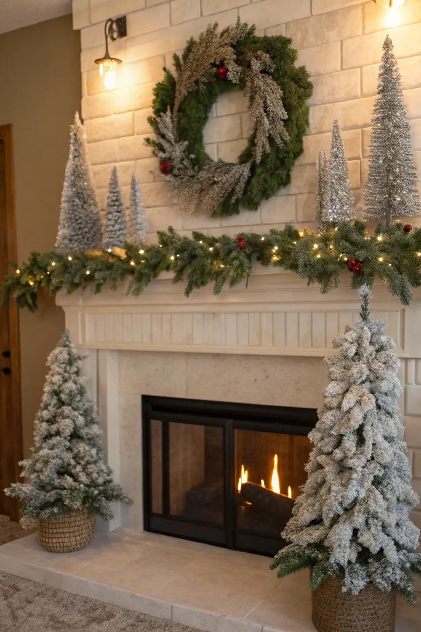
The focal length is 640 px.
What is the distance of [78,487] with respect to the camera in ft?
9.68

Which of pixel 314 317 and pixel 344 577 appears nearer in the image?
pixel 344 577

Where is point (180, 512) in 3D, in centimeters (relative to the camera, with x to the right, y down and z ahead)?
(-15, 99, 320)

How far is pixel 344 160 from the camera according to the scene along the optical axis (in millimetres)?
2486

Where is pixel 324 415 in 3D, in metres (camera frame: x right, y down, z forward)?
(0.40, 0.35, 2.25)

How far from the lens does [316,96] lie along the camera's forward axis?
8.85 feet

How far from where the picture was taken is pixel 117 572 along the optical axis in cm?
279

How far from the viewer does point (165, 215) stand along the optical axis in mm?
3128

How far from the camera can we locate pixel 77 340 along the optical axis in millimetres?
3369

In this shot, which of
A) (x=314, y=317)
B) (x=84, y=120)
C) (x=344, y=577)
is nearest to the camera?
(x=344, y=577)

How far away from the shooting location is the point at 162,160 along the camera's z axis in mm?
3012

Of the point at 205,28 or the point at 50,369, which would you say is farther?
the point at 50,369

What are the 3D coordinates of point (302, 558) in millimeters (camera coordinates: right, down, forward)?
(313, 827, 2174)

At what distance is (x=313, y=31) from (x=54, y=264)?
162 centimetres

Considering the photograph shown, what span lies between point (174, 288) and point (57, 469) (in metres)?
1.02

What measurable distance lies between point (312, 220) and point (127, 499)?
1640 mm

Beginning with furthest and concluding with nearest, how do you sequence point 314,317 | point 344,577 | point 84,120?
point 84,120 > point 314,317 > point 344,577

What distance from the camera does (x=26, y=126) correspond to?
12.1 ft

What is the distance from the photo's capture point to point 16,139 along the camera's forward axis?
146 inches

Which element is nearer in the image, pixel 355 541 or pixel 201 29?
pixel 355 541

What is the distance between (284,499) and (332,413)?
0.86m

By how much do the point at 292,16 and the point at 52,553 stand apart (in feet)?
8.74

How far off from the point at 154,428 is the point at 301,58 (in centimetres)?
189
